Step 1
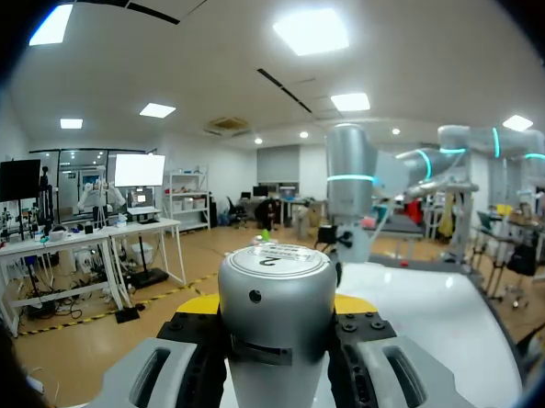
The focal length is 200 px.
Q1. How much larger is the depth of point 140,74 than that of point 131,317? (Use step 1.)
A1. 0.58 m

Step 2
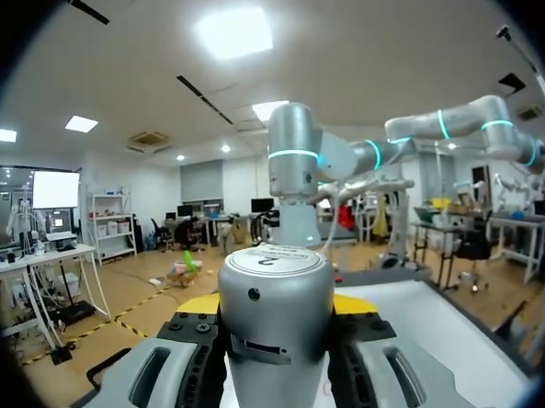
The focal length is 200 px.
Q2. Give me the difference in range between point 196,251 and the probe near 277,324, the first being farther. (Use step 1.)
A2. 3.14 m

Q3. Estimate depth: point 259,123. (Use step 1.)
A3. 4.18 m

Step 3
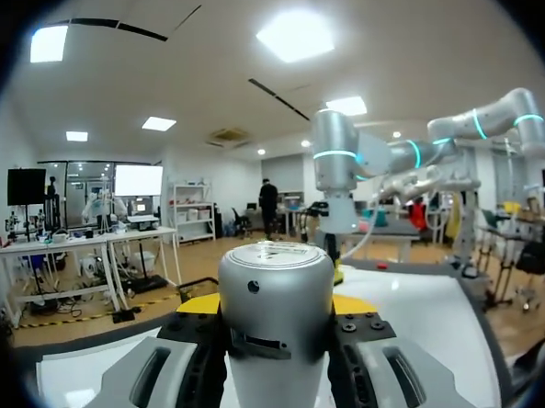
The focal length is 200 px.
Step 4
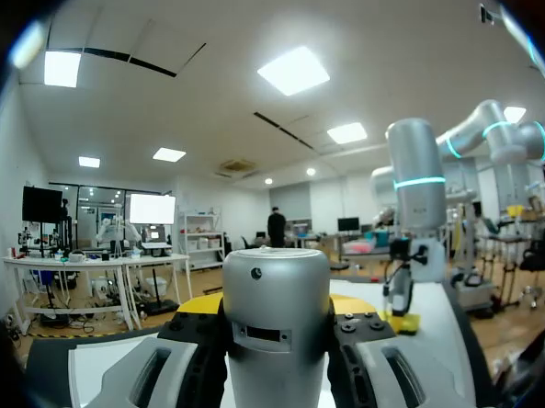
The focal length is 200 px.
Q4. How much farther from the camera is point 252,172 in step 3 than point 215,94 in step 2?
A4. 3.99 m

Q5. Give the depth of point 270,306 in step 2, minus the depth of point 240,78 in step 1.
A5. -2.24 m

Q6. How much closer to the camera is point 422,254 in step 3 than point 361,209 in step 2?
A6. 2.00 m

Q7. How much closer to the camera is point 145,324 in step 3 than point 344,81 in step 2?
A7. 1.86 m

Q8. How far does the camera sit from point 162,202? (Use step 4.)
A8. 2.22 m

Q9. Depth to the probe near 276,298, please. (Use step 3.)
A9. 0.07 m

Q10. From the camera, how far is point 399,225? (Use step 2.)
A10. 1.87 m

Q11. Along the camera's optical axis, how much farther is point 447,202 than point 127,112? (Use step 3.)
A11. 1.00 m

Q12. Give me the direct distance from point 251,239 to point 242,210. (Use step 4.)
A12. 0.96 m

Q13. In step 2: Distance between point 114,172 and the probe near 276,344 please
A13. 5.41 m

